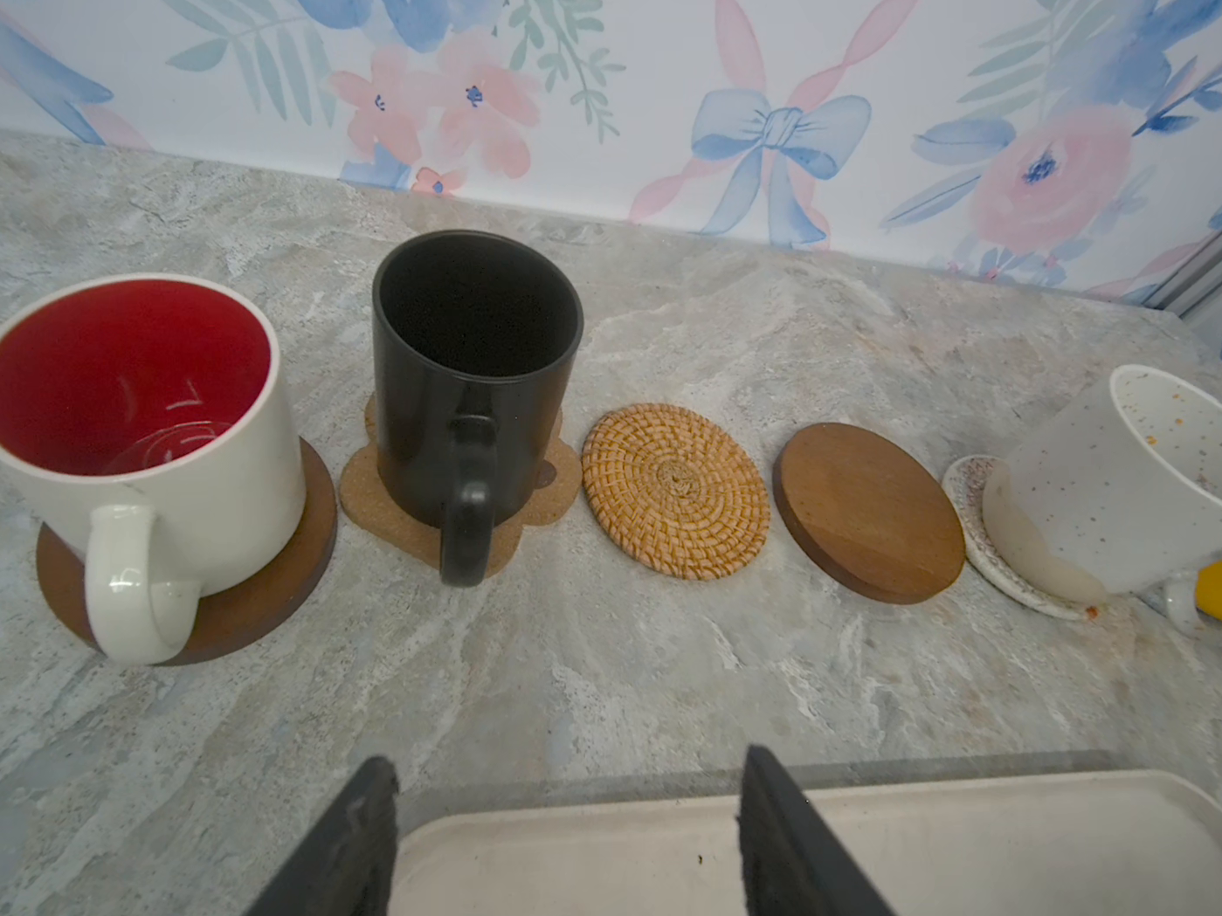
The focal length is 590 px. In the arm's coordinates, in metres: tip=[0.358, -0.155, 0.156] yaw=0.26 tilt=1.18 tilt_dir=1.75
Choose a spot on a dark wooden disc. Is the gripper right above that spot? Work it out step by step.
Dark wooden disc: pixel (301, 555)
Going straight down, the gripper lands at: (469, 894)
Offset right in the image: about -0.081 m
Offset up in the image: about 0.106 m
Image right, in the arm's axes = (cos(yaw), sin(yaw)) = (cos(0.26), sin(0.26)) = (0.966, 0.257)
Image up, in the arm's axes = (-sin(yaw), cos(yaw)) = (-0.257, 0.966)
Move = offset right * image right + offset up * image up = -0.081 * (0.966, 0.257) + 0.106 * (-0.257, 0.966) = (-0.105, 0.082) m
Target = tip + move = (0.358, -0.155) + (-0.105, 0.082) = (0.253, -0.073) m
Distance to move = sqrt((-0.105)^2 + 0.082^2) = 0.133 m
Lined up (within 0.02 m)? 0.133 >= 0.02, so no
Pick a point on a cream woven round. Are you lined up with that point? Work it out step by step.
Cream woven round: pixel (970, 501)
Going straight down, the gripper lands at: (469, 894)
Offset right in the image: about 0.287 m
Offset up in the image: about 0.187 m
Image right, in the arm's axes = (cos(yaw), sin(yaw)) = (cos(0.26), sin(0.26)) = (0.966, 0.257)
Image up, in the arm's axes = (-sin(yaw), cos(yaw)) = (-0.257, 0.966)
Move = offset right * image right + offset up * image up = 0.287 * (0.966, 0.257) + 0.187 * (-0.257, 0.966) = (0.229, 0.254) m
Target = tip + move = (0.358, -0.155) + (0.229, 0.254) = (0.587, 0.099) m
Distance to move = sqrt(0.229^2 + 0.254^2) = 0.342 m
Lined up (within 0.02 m)? 0.342 >= 0.02, so no
